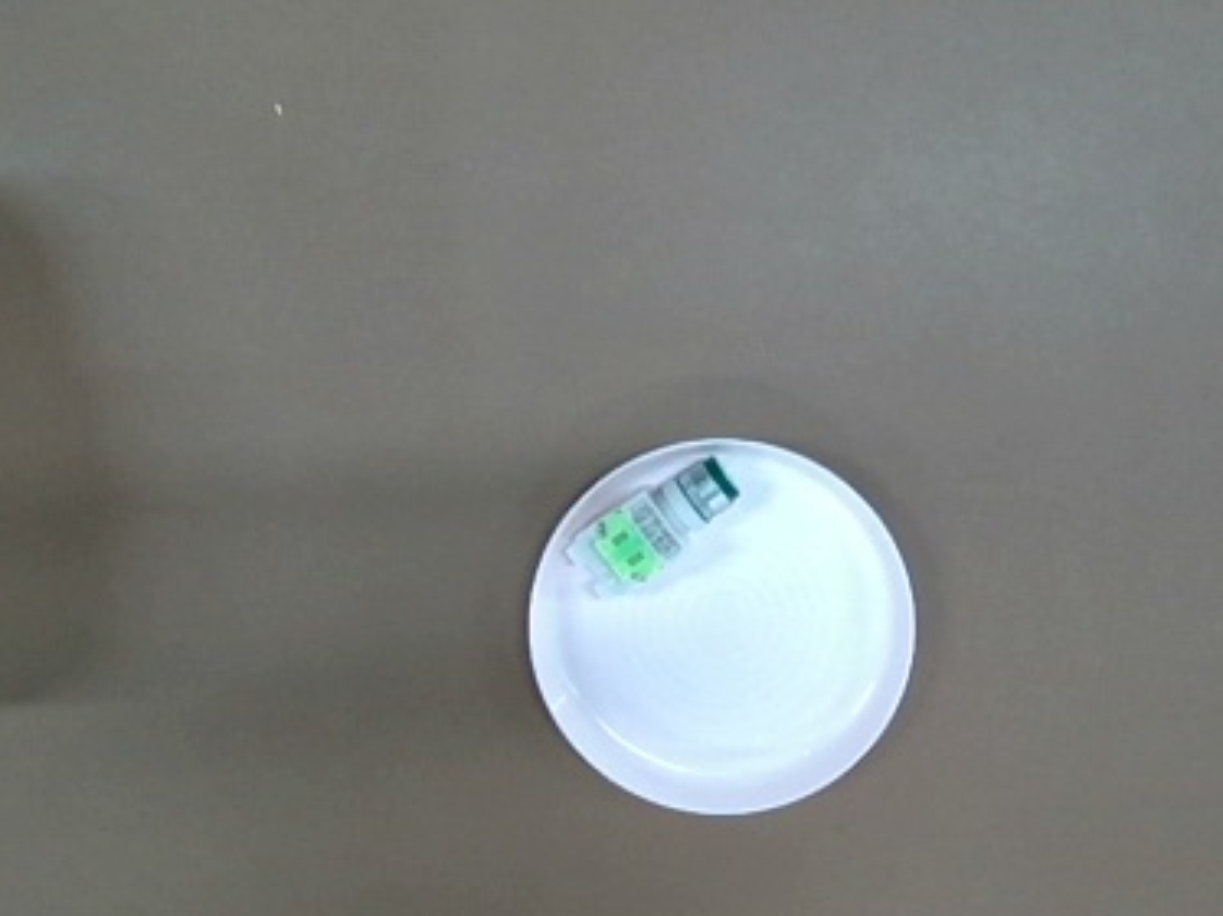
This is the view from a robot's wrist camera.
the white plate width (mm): 185
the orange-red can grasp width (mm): no orange-red can in this image
